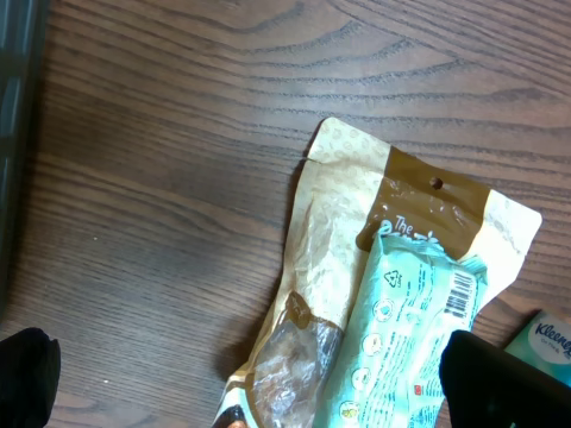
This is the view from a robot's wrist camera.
**I need the brown snack bag near <369, 186> at the barcode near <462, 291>. Do I move it left or right in the picture?**
right

**Say left or right: where is the teal tissue packet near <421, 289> relative to the gripper in the picture?**
right

**For moving the barcode to the brown snack bag near <369, 186>, state the direction in the image: up or down.**
up

**Does a forward move of 10 centimeters leave the gripper's fingertips short of the brown snack bag near <369, 186>? (yes/no)**
yes

**Tell me whether the brown snack bag near <369, 186> needs to go down or up in the image to reach the teal tissue packet.**
down

